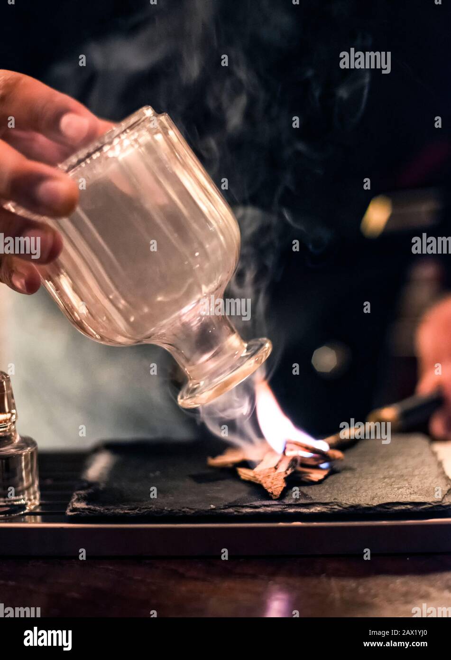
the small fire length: 4 cm
